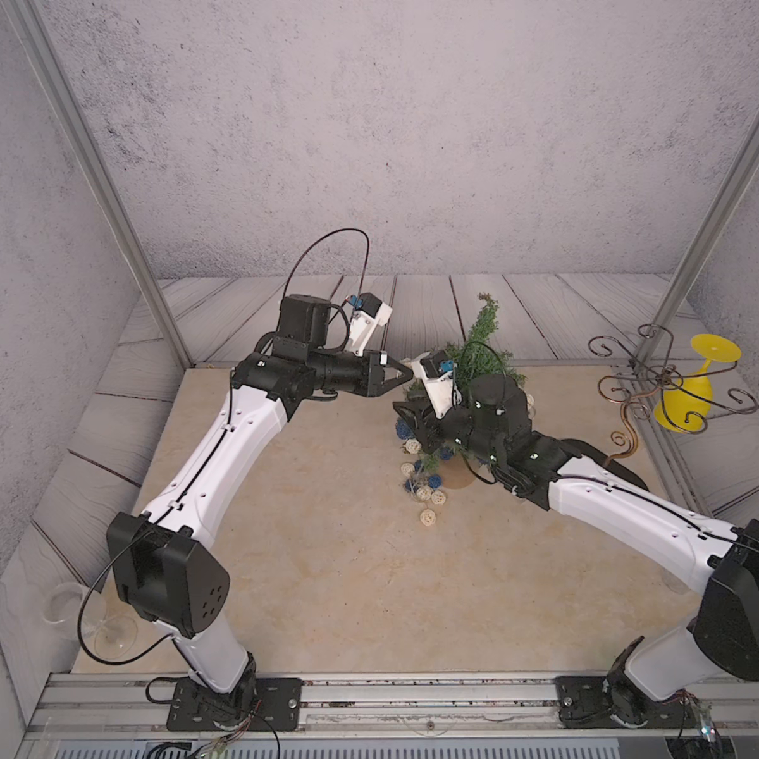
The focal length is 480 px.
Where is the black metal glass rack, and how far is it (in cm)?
(647, 362), 124.2 cm
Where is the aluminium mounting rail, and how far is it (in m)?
(348, 711), 0.742 m
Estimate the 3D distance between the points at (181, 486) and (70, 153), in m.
0.721
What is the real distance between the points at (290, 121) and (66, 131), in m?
0.380
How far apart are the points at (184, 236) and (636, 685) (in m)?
1.109
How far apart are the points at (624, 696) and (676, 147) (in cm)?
92.0
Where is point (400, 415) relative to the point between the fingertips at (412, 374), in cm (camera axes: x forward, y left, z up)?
0.7, 1.9, -6.5
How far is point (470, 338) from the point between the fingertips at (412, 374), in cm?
10.9
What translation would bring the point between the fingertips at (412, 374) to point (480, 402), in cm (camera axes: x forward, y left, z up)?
-14.9, -7.6, -4.3
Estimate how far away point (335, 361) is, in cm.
65.9
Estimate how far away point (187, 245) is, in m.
1.022
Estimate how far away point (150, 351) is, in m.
1.100
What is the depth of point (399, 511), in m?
0.970
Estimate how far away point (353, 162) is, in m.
0.903
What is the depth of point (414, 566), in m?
0.896
